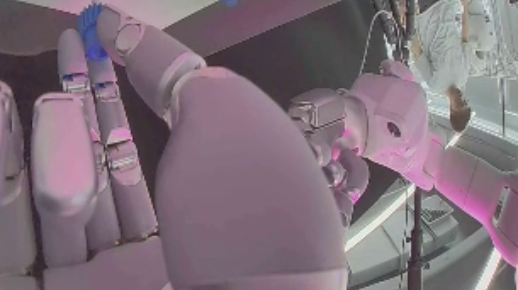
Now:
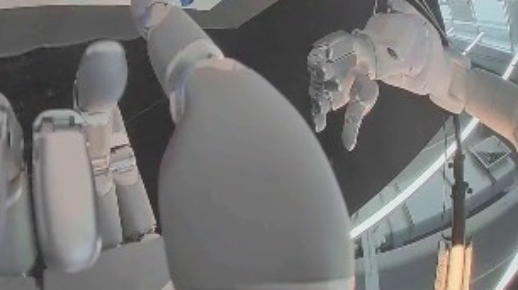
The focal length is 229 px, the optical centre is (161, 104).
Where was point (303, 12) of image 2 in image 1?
[266, 59]
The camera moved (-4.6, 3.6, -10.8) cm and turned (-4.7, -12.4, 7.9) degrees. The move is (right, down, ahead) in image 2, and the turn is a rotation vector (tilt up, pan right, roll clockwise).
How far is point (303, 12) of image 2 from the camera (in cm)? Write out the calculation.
In image 1: (266, 59)
Lens distortion: too large to triangulate
Depth ≈ 73.5 cm
